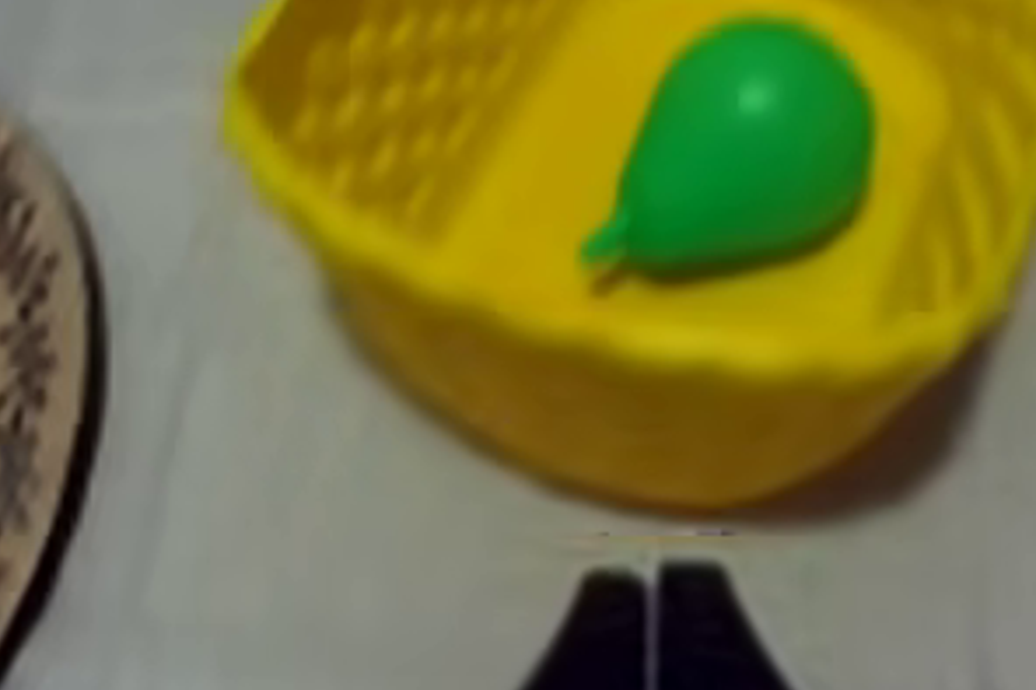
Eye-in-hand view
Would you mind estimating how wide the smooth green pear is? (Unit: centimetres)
Approximately 6.4 cm
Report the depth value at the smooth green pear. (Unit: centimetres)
Approximately 36.6 cm
